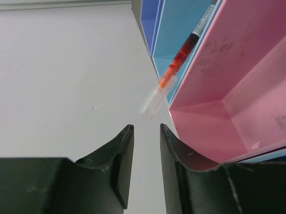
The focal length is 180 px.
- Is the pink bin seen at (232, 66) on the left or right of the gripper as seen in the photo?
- Right
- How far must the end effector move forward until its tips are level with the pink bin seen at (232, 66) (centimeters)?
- 4.0 cm
